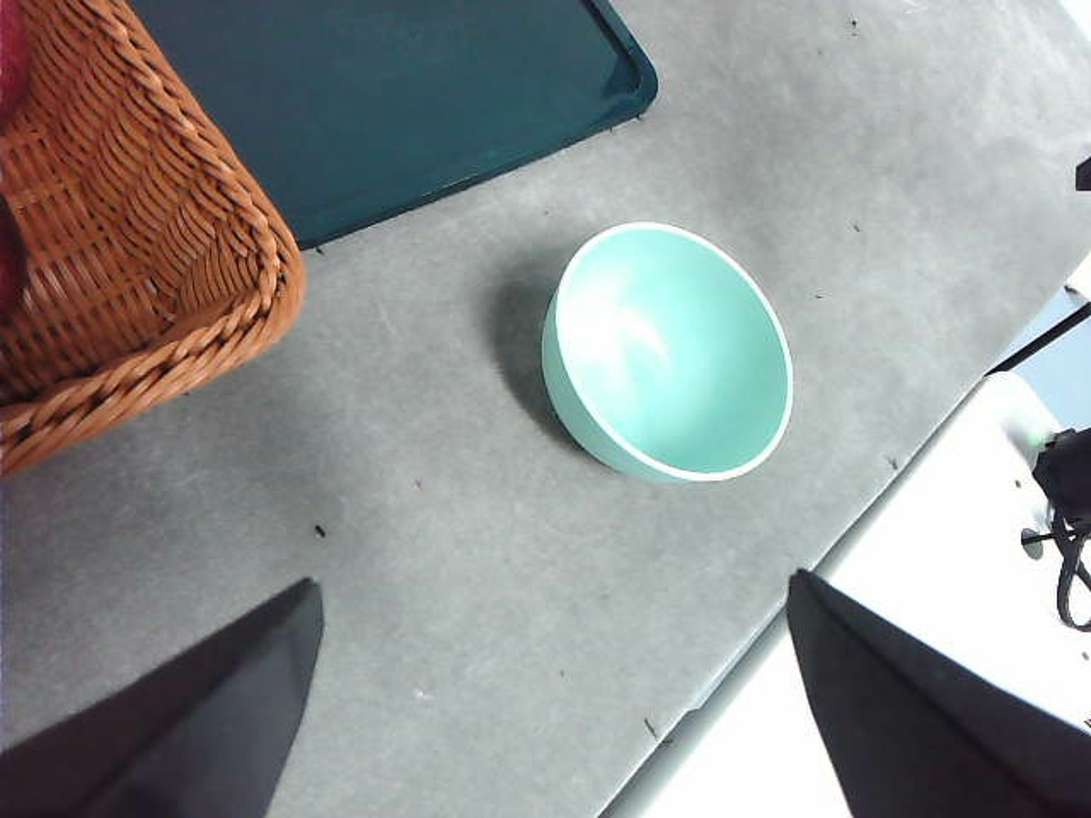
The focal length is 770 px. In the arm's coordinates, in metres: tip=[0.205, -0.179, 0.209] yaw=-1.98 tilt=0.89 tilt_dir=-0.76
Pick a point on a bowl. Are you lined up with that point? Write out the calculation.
Bowl: pixel (674, 350)
Where the gripper would land if lowered straight down: (361, 709)
Gap right in the picture ≈ 0.138 m
Gap up in the picture ≈ 0.174 m
Picture right, in the arm's axes = (cos(yaw), sin(yaw)) = (cos(-1.98), sin(-1.98)) = (-0.398, -0.917)
Picture up, in the arm's axes = (-sin(yaw), cos(yaw)) = (0.917, -0.398)
Move = gap right * picture right + gap up * picture up = 0.138 * (-0.398, -0.917) + 0.174 * (0.917, -0.398) = (0.105, -0.196) m
New position = tip + move = (0.205, -0.179) + (0.105, -0.196) = (0.310, -0.375) m
Distance to move = sqrt(0.105^2 + (-0.196)^2) = 0.222 m
Lined up (within 0.02 m)? 0.222 >= 0.02, so no
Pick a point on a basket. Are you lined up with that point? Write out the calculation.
Basket: pixel (120, 256)
Where the gripper would land if lowered straight down: (361, 709)
Gap right in the picture ≈ -0.109 m
Gap up in the picture ≈ 0.153 m
Picture right, in the arm's axes = (cos(yaw), sin(yaw)) = (cos(-1.98), sin(-1.98)) = (-0.398, -0.917)
Picture up, in the arm's axes = (-sin(yaw), cos(yaw)) = (0.917, -0.398)
Move = gap right * picture right + gap up * picture up = -0.109 * (-0.398, -0.917) + 0.153 * (0.917, -0.398) = (0.184, 0.039) m
New position = tip + move = (0.205, -0.179) + (0.184, 0.039) = (0.389, -0.140) m
Distance to move = sqrt(0.184^2 + 0.039^2) = 0.188 m
Lined up (within 0.02 m)? 0.188 >= 0.02, so no
